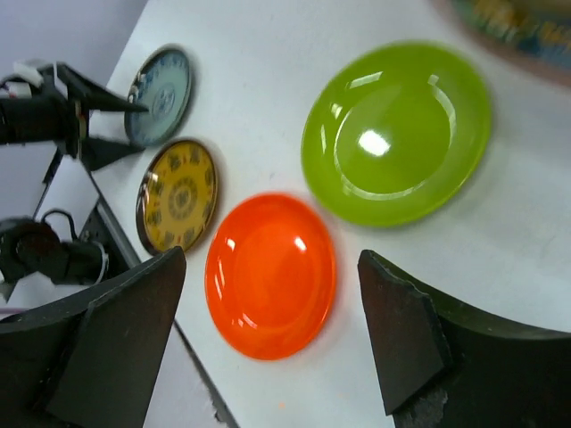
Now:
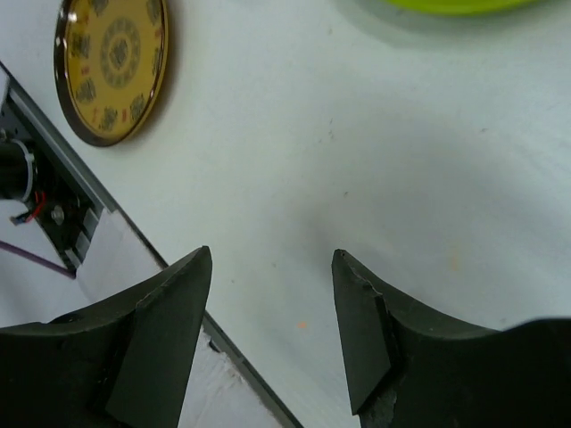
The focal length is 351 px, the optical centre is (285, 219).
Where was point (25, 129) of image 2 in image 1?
[104, 234]
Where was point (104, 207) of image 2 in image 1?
hidden
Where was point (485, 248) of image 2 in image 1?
hidden
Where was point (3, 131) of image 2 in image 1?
[86, 232]
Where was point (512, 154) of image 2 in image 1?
hidden
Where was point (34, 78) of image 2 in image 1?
[118, 200]
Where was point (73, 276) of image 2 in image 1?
hidden
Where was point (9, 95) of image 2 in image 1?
[96, 207]
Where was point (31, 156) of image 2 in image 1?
[106, 256]
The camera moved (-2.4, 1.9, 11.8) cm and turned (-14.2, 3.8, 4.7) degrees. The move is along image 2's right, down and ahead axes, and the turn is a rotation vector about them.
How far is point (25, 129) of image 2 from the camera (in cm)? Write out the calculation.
In image 1: (104, 234)
Lens distortion: small
Corrected for the turn = (104, 234) rotated by (14.2, -3.8, -4.7) degrees = (69, 162)
Shift in x = 69 - 25 = 44 px
Pixels from centre = 69 - 285 = -216 px
Depth = (focal length * move right - pixels from centre * move ahead) / shift = (351 * (-2.4) - (-216) * 11.8) / 44 = (-842.4 - (-2548.8)) / 44 = 1706.4 / 44 = 38.8 cm
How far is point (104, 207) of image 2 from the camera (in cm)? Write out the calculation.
In image 1: hidden, so can't triangulate
Estimated depth ~ 32.0 cm
